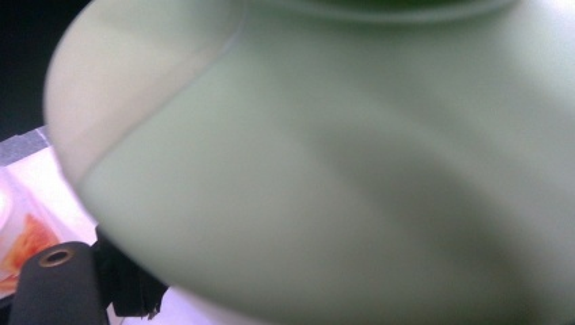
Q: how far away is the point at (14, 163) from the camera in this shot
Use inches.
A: about 14.2in
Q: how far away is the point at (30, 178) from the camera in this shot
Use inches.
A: about 13.7in
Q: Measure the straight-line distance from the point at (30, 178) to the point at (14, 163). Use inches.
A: about 1.5in
